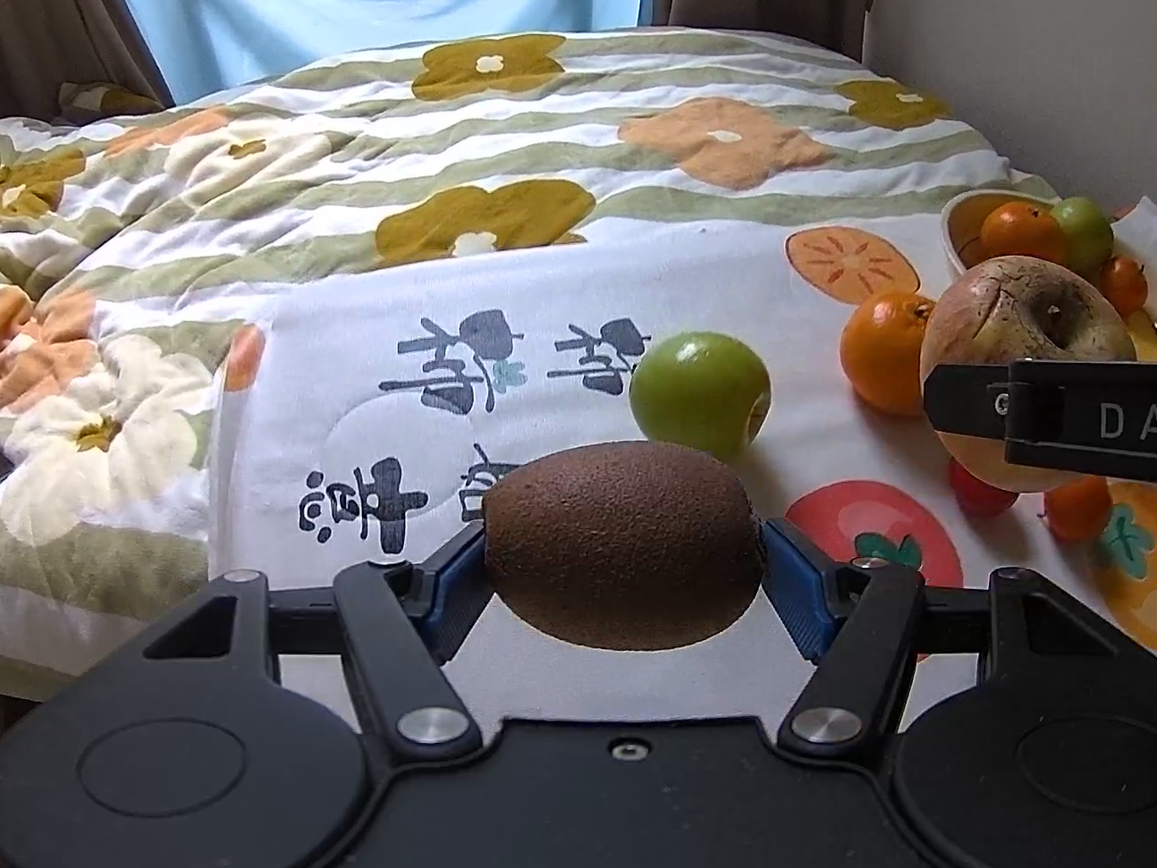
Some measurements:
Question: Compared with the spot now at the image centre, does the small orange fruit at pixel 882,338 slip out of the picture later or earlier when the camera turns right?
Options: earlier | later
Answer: later

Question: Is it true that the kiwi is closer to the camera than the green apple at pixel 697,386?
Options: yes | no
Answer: yes

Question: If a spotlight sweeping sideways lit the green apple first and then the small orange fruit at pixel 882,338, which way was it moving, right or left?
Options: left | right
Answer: right

